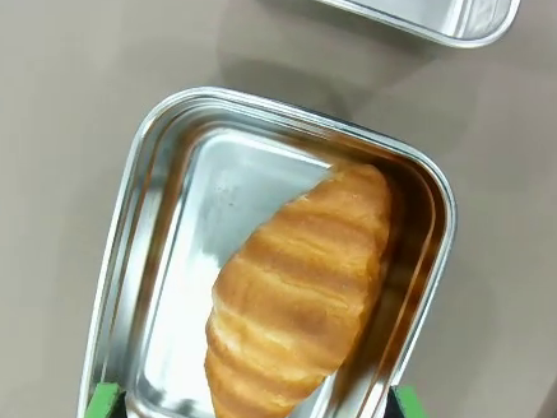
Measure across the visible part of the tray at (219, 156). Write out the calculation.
Actual size ≈ 12.8 cm
Edge pixels: (103, 264), (407, 360)
Apparent size = √((407 − 103)² + (360 − 264)²) = 319 px
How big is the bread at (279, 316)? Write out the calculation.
Actual size ≈ 11.5 cm
Edge pixels: (209, 387), (390, 205)
Apparent size = √((390 − 209)² + (387 − 205)²) = 257 px
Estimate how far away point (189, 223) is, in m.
0.222
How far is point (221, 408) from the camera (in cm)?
20.7
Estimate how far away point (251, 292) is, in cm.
18.8
